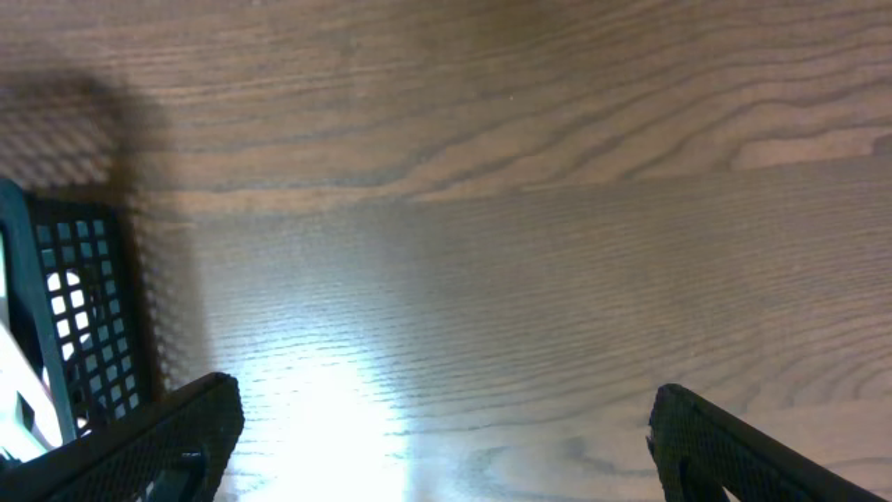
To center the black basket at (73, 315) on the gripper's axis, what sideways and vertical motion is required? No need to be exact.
20 centimetres left / 6 centimetres down

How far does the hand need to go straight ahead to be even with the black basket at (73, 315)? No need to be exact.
13 centimetres

